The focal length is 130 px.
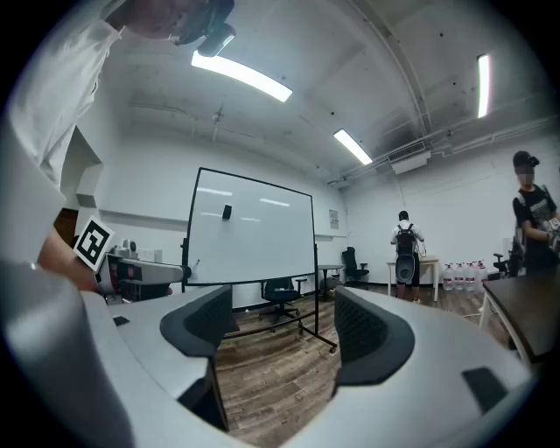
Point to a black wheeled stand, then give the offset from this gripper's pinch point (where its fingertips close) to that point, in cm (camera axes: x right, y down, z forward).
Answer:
(316, 323), offset (43.0, 113.8, 120.7)

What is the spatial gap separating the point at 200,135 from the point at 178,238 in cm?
203.7

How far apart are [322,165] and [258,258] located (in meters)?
3.19

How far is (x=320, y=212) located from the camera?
365.6 centimetres

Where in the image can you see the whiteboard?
(250, 231)

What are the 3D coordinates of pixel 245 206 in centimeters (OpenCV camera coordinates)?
(-30.1, -13.6, 110.3)

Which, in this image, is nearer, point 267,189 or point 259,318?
point 267,189

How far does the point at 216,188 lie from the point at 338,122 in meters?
2.77

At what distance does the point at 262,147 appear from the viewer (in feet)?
8.74

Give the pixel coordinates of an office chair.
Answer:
(281, 292)

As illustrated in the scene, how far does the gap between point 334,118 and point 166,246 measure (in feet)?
12.50

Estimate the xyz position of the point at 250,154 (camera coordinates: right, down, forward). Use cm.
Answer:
(-67.2, -154.0, 273.7)

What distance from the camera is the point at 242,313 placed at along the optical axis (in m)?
2.06

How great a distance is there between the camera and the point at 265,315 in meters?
2.03

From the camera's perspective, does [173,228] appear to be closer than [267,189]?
No

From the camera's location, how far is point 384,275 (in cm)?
305.8

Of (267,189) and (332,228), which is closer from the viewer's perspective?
(267,189)

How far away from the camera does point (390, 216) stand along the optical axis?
316.4cm

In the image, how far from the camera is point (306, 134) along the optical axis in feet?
8.40

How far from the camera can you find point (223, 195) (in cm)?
104.1
